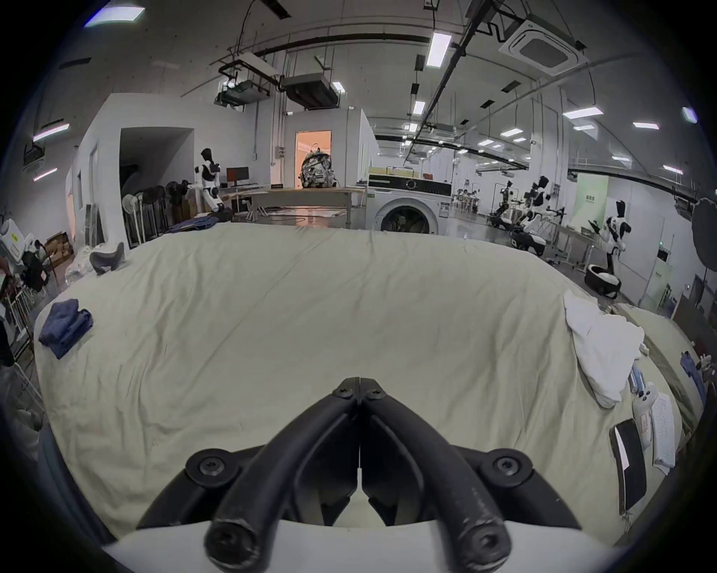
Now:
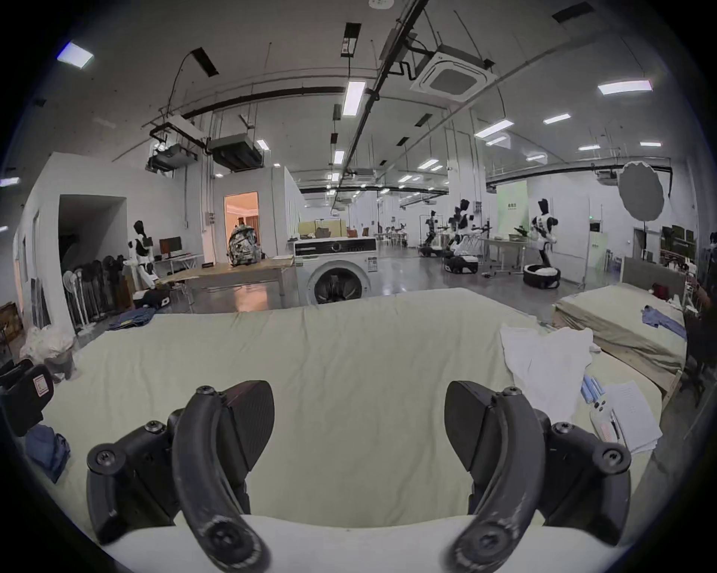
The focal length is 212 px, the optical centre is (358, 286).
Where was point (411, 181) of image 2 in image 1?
[492, 147]
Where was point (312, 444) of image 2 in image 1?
[365, 335]
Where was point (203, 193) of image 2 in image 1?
[274, 128]
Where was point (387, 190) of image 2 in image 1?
[465, 151]
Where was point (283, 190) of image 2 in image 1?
[358, 133]
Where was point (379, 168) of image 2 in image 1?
[459, 127]
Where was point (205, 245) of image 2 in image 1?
[273, 176]
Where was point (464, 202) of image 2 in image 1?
[543, 179]
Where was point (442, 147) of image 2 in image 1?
[528, 118]
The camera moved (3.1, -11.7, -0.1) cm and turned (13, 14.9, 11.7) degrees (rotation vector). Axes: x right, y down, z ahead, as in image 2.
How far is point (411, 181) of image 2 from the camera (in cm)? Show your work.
Same point in image 1: (492, 147)
Lens distortion: too large to triangulate
Depth by eye ≈ 755.7 cm
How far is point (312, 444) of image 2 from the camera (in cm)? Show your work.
Same point in image 1: (365, 335)
Lens distortion: too large to triangulate
Depth by eye ≈ 29.0 cm
